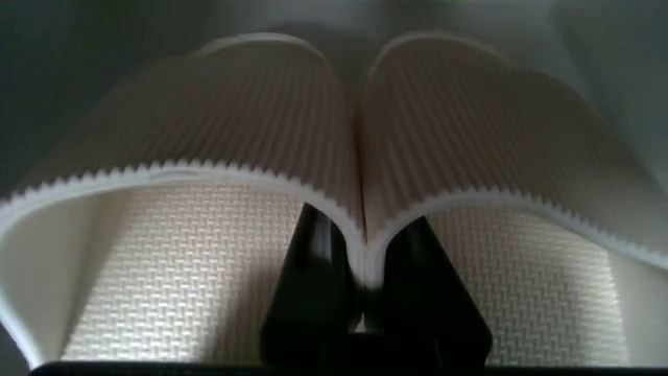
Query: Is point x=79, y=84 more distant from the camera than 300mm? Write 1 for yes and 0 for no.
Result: 0
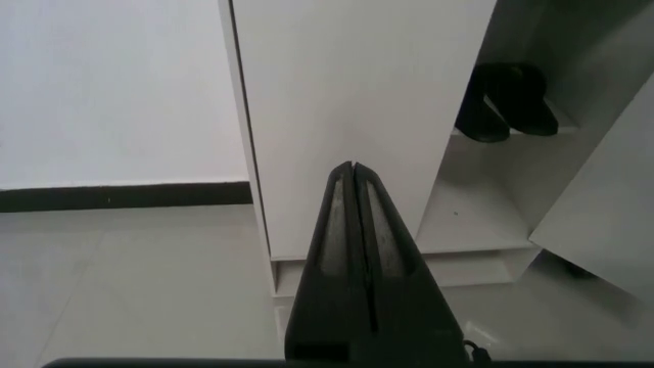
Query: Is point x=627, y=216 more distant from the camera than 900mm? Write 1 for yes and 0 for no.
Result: 0
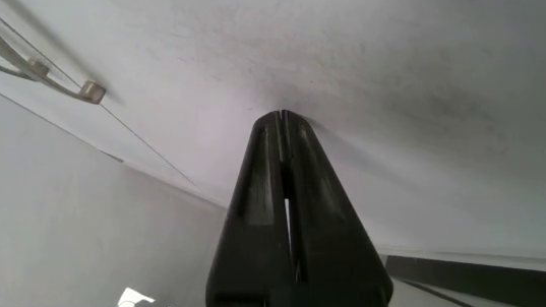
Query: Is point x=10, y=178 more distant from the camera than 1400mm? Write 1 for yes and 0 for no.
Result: 0
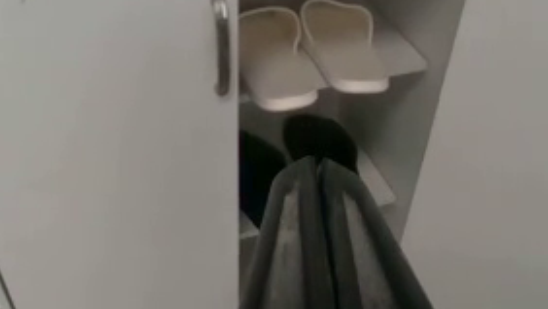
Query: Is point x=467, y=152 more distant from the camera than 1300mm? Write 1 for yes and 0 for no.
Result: 0
